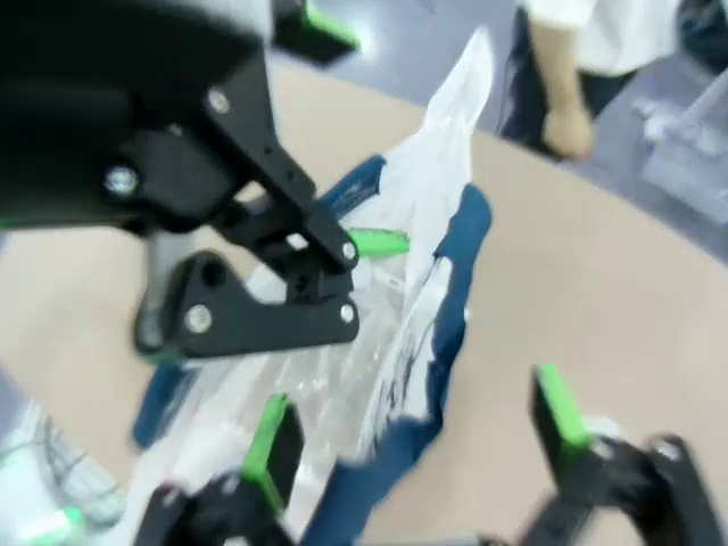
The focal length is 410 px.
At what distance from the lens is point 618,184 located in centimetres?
155.5

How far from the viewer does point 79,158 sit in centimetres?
7.8

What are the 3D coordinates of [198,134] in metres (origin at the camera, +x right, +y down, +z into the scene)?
(-0.046, -0.040, 0.101)

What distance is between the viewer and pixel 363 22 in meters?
1.789

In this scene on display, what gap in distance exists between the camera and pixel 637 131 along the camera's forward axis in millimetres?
1673

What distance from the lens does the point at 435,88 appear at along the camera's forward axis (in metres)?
1.657

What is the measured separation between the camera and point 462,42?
5.825 feet

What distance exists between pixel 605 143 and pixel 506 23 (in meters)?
0.876

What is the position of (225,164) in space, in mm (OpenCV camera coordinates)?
(-41, -33, 110)

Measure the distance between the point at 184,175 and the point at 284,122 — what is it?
431 millimetres

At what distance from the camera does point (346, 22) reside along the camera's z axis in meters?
1.783

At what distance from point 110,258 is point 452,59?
1.784 meters

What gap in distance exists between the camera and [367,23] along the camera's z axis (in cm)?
178.8

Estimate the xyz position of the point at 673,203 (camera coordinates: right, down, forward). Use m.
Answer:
(1.328, -0.341, 1.436)

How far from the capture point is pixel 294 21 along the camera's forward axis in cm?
13.0
